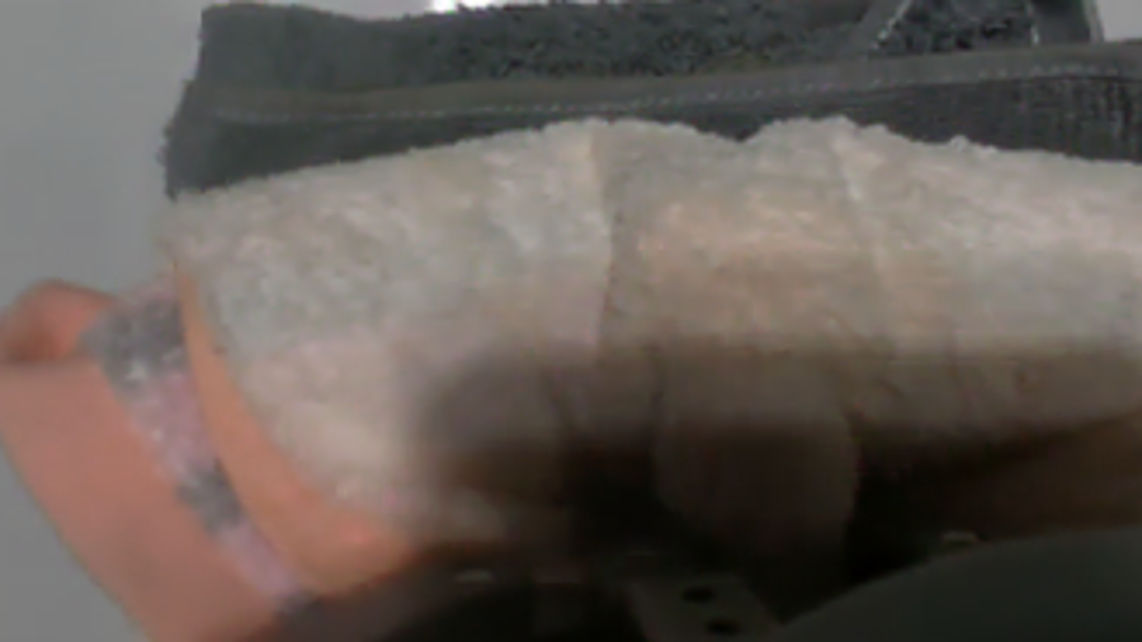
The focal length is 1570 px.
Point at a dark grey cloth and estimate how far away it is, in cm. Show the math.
Pixel: (963, 53)
Opposite edges: (200, 65), (1102, 41)
Size in the image = √((1102 − 200)² + (65 − 41)²) = 902 px
Real size ≈ 16.6 cm
Depth = focal length × real size / size in the image = 1570 × 16.6 / 902 = 28.9 cm
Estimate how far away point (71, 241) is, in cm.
33.2
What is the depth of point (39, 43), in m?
0.33
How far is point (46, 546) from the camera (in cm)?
33.0
